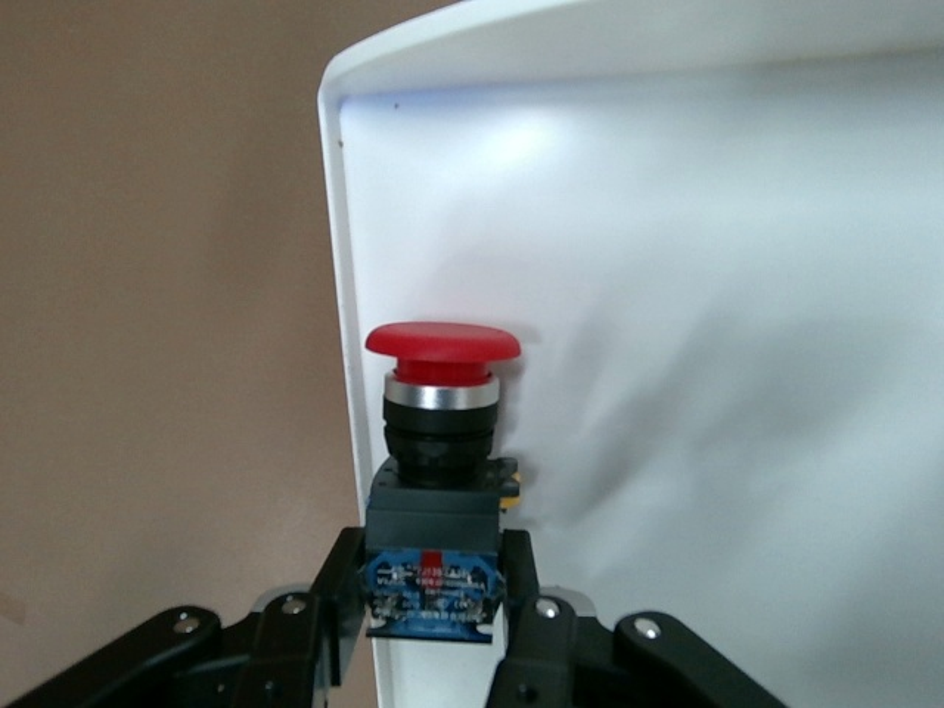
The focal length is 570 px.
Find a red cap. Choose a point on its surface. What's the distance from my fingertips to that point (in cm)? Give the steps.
Where the fingertips would meet: at (438, 564), depth ~ 16.4 cm
Red cap: at (437, 353), depth ~ 13.5 cm
Ahead = object depth - fingertip depth = 13.5 - 16.4 = -2.9 cm
Right of the fingertips ~ 0.2 cm
Down from the fingertips ~ -6.0 cm
Total distance = sqrt(ahead**2 + right**2 + down**2) = sqrt((-2.9)**2 + 0.2**2 + (-6.0)**2) = 6.7 cm
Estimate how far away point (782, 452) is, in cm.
15.9
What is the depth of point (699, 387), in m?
0.159
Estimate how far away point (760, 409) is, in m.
0.157
